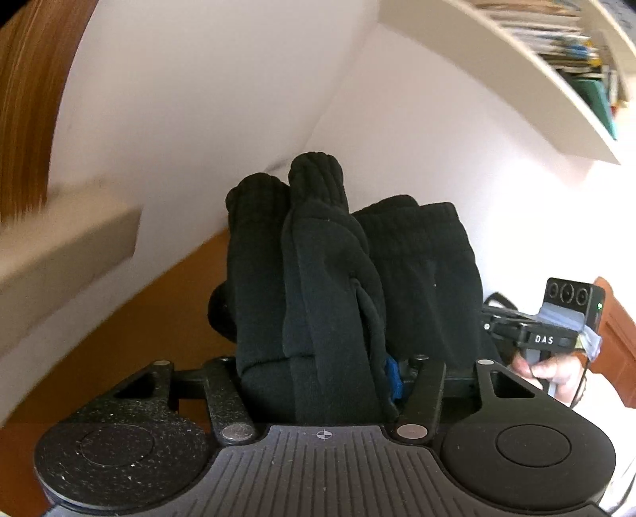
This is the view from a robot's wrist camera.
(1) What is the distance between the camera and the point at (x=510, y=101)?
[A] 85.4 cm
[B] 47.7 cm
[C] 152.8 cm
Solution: B
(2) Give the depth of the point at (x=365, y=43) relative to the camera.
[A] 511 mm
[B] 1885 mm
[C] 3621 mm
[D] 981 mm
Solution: A
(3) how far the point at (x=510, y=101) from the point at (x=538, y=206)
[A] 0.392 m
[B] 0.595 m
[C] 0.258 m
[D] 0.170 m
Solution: C
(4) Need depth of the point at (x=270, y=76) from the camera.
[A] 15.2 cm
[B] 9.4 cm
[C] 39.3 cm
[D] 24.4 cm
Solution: D
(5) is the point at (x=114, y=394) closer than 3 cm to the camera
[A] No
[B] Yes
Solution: A
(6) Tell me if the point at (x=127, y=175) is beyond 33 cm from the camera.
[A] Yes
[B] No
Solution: B
